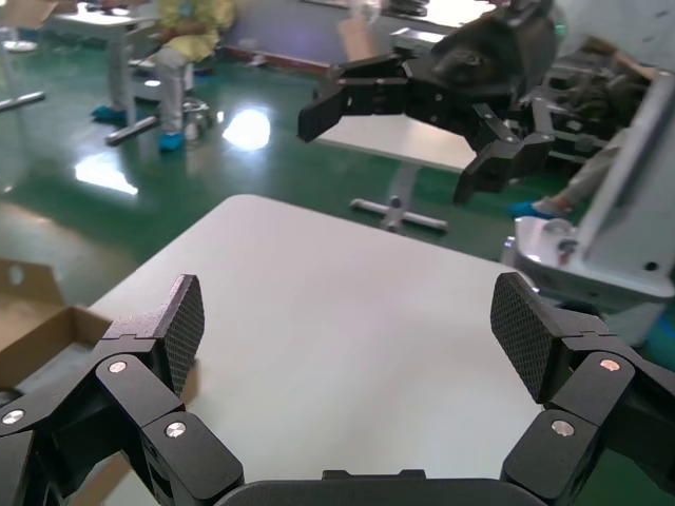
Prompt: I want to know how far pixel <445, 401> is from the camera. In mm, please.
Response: Pixel <445, 401> sits about 557mm away.

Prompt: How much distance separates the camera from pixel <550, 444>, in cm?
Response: That's 8.2cm.

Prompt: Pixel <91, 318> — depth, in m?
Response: 0.513m, roughly.

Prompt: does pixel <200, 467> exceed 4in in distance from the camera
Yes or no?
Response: no

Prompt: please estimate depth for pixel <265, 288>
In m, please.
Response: Maybe 0.677m.

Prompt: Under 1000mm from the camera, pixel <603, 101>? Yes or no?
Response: no

